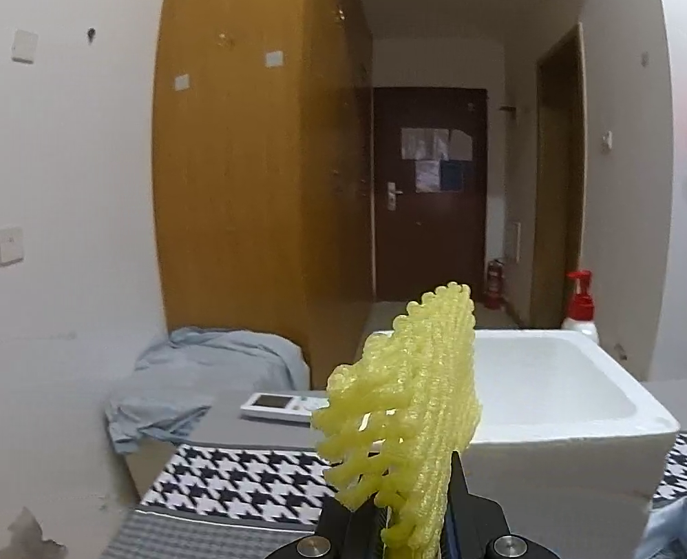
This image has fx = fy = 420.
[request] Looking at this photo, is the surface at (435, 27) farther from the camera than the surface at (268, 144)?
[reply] Yes
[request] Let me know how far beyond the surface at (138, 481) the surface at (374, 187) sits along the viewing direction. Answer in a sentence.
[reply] Compared with the surface at (138, 481), the surface at (374, 187) is farther from the lens by 2.72 m.
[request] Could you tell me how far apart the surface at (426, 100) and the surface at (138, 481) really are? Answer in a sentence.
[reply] The surface at (426, 100) and the surface at (138, 481) sit about 3.65 m from each other.
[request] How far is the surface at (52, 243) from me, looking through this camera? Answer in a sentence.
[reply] The estimated depth of the surface at (52, 243) from the camera is 0.97 m.
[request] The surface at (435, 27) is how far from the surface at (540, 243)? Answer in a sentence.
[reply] The straight-line distance between the surface at (540, 243) and the surface at (435, 27) is 2.18 m.
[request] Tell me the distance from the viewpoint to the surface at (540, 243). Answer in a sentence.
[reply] The surface at (540, 243) appears at a camera distance of 2.66 m.
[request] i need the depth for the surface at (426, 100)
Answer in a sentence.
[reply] In this image, the depth of the surface at (426, 100) is roughly 3.64 m.
